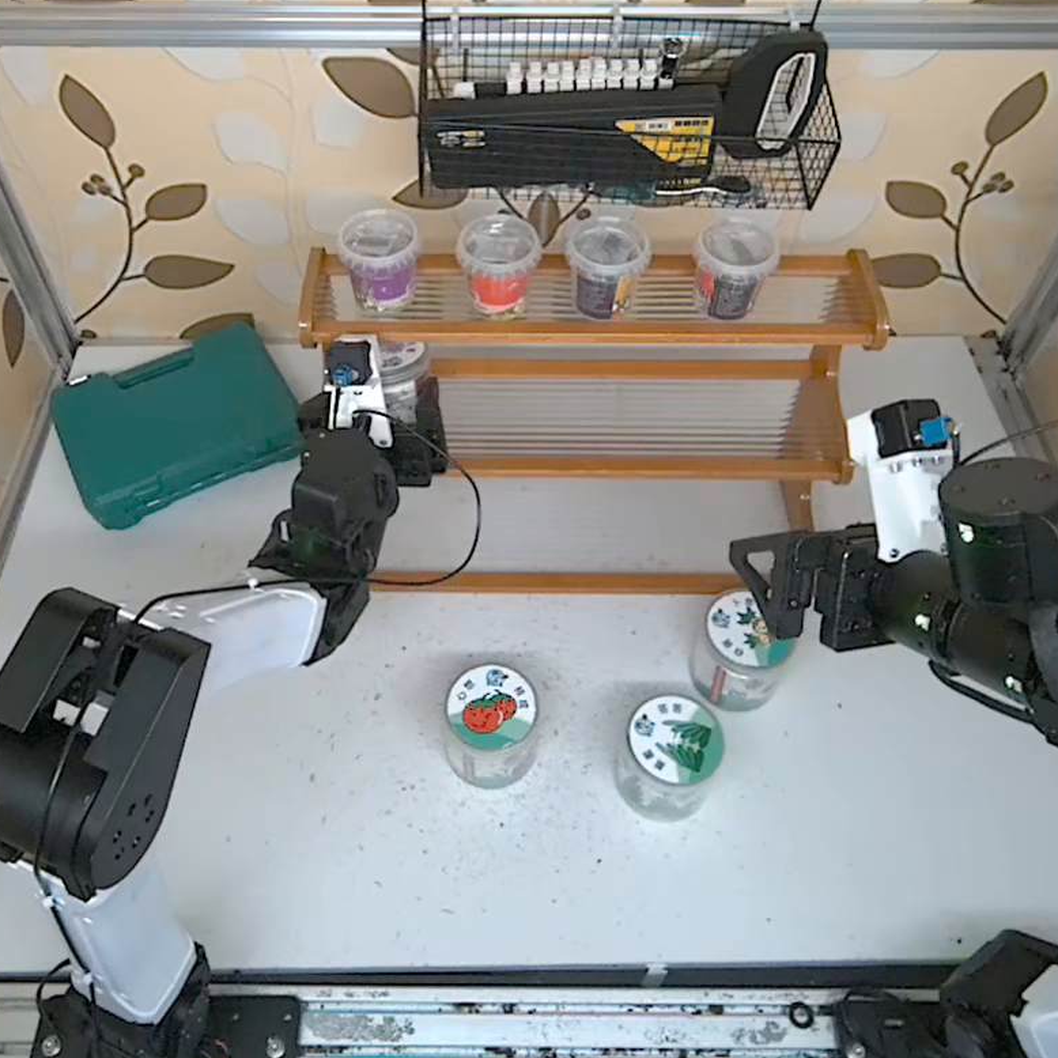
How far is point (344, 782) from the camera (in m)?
0.90
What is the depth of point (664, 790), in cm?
82.0
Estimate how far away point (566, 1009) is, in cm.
77.8
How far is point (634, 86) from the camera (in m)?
0.85
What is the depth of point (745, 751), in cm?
93.5
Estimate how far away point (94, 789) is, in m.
0.48
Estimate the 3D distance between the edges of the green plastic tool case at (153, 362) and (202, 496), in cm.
18.9
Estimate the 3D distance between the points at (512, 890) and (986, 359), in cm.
87.2
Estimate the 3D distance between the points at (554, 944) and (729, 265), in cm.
56.6
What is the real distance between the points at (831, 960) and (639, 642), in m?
0.31
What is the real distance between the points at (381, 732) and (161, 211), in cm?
62.1
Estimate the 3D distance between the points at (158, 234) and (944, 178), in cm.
87.1
